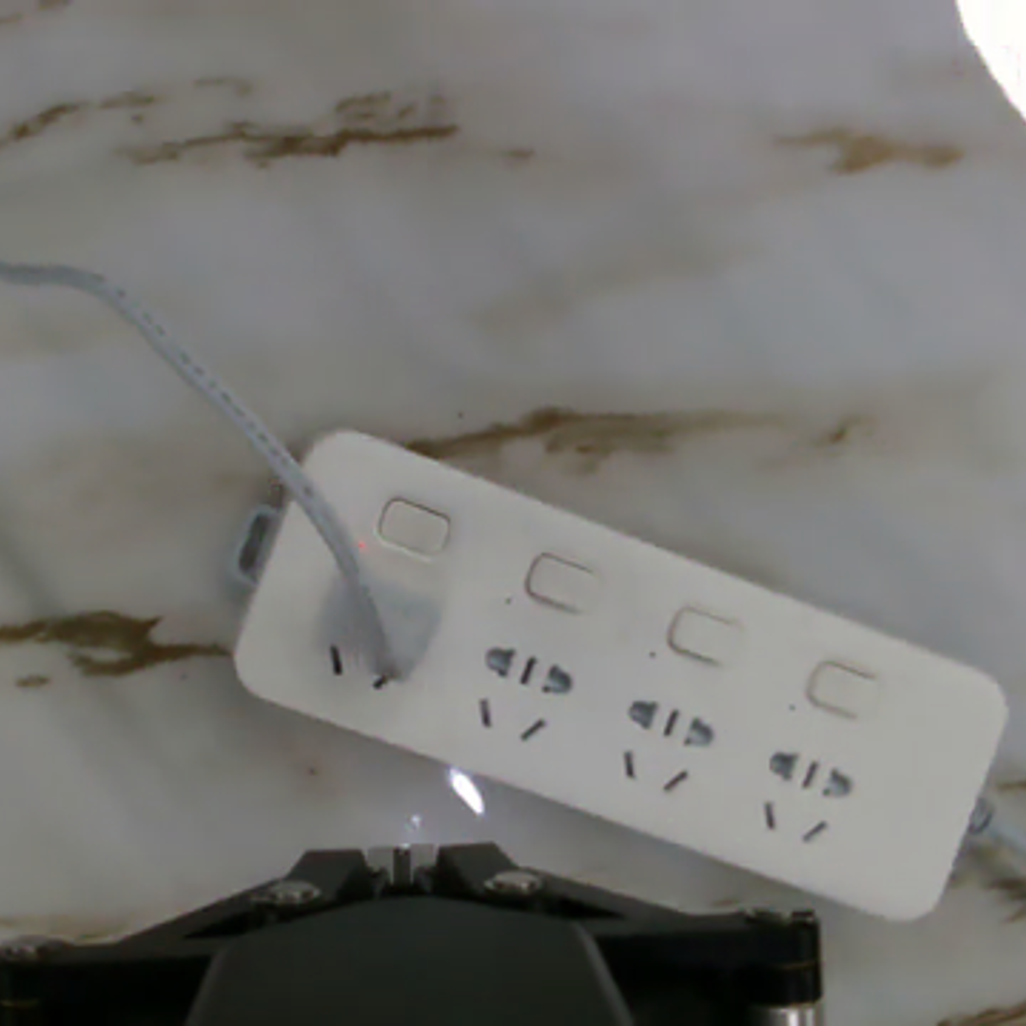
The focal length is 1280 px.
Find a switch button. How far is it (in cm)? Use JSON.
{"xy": [411, 528], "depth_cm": 33.1}
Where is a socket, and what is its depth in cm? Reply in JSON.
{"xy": [636, 671], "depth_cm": 34.1}
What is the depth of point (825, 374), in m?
0.38
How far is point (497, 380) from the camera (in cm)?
36.2
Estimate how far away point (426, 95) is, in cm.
35.5
